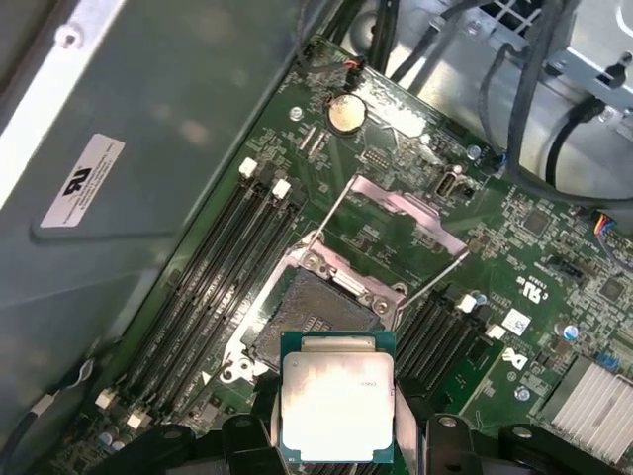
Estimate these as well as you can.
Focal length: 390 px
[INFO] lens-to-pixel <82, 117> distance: 3.7 inches
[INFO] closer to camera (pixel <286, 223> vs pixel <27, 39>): pixel <27, 39>
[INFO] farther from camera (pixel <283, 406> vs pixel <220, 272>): pixel <220, 272>
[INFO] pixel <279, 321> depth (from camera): 8.7 inches
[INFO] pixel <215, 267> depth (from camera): 8.7 inches
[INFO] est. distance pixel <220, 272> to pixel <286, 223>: 1.9 inches
